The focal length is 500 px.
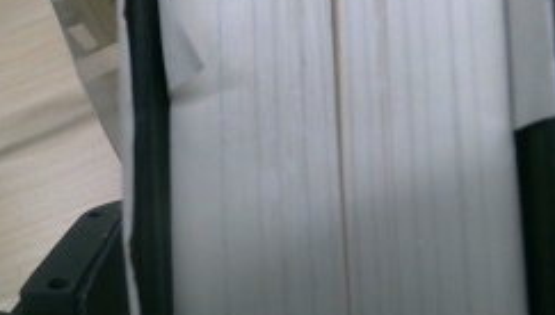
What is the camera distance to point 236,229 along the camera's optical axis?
66 millimetres

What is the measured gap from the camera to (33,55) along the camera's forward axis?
25.5cm

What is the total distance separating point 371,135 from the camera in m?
0.068

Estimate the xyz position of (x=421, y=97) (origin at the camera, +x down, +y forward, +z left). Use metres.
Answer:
(-0.008, 0.069, -0.019)

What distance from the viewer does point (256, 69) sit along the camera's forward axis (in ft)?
0.227

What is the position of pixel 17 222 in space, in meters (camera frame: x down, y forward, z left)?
(0.033, 0.237, 0.133)

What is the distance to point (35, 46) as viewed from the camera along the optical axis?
0.256 m

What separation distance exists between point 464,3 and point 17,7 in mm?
257

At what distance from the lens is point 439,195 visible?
0.067m

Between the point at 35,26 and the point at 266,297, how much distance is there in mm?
248

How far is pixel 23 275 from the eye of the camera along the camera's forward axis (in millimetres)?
232

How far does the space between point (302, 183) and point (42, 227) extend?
0.213 metres

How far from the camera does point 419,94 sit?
69 millimetres

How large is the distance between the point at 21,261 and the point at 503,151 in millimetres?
235

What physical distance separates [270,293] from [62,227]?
0.206 metres

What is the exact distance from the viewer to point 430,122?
0.069 meters

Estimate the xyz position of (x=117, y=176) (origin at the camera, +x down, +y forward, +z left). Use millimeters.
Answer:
(10, 248, 83)

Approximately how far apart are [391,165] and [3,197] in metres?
0.232
